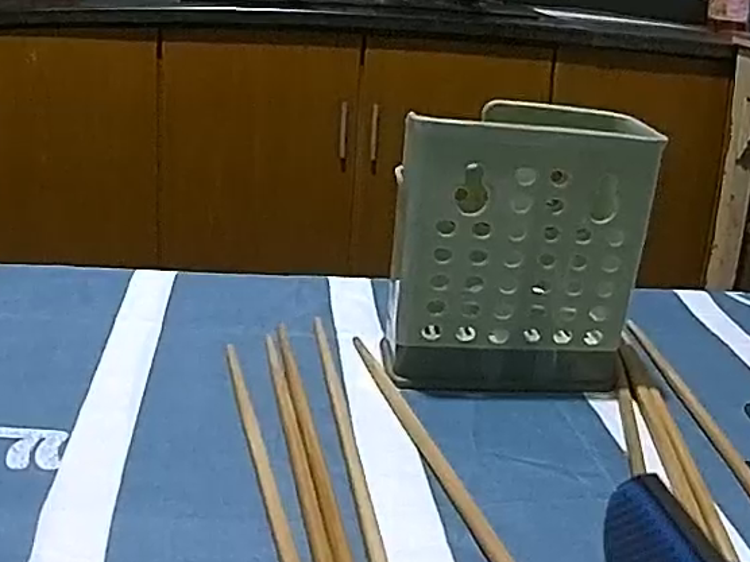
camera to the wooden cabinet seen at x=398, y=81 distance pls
153 centimeters
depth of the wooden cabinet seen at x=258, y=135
157 centimeters
